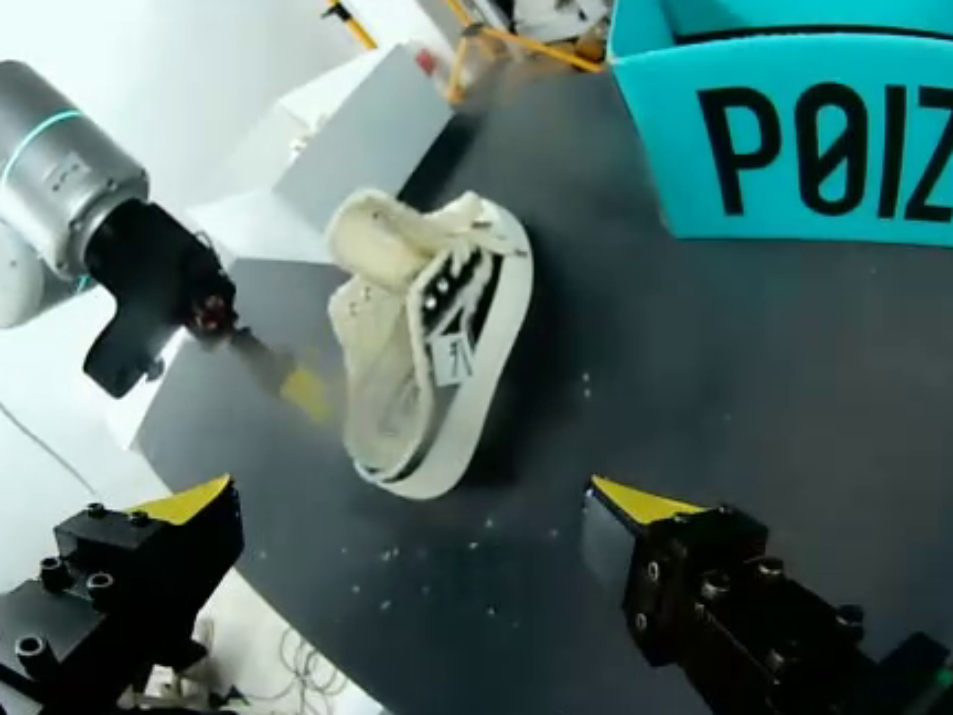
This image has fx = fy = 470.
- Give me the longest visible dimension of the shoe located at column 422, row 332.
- 20.2 centimetres
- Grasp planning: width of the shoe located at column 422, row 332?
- 13.0 centimetres
